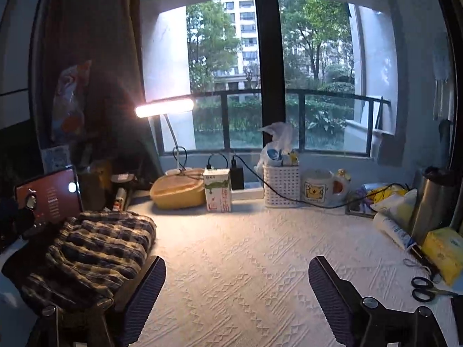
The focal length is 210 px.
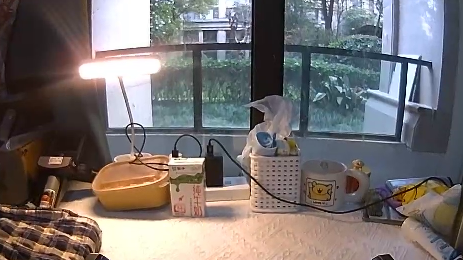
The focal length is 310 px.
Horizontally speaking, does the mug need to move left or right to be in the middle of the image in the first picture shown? left
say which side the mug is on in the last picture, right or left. right
